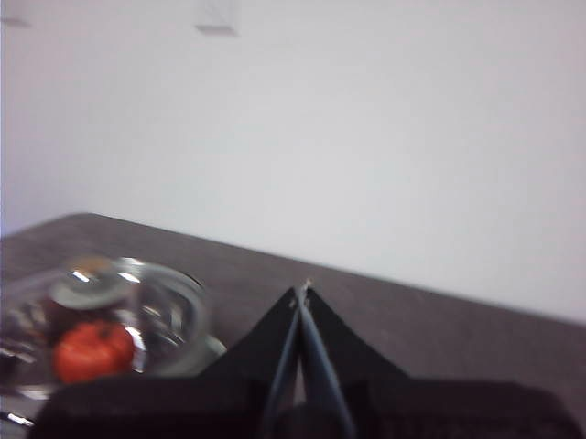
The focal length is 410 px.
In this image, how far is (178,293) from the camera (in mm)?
503

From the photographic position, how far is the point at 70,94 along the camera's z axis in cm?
94.1

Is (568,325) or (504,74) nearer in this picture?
(504,74)

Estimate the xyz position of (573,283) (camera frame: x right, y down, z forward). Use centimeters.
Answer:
(47.2, 11.4, 71.6)

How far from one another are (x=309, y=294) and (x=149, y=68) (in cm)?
86.4

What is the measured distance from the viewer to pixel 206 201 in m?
0.929

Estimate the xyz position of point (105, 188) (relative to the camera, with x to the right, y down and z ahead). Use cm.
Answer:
(-47.3, -7.1, 100.8)

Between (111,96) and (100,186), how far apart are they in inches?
8.89

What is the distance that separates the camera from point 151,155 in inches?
36.72

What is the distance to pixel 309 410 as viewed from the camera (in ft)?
0.358

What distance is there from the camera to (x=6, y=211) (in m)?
1.126

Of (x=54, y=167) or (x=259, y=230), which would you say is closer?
(x=259, y=230)

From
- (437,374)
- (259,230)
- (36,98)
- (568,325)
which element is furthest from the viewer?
(36,98)

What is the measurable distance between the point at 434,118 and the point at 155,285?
0.516 m

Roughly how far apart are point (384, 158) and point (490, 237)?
0.769ft

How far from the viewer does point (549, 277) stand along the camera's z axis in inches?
28.56

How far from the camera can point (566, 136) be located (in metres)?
0.646

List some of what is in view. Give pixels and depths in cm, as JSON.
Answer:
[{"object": "pumpkin", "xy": [92, 349], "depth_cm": 43.3}]
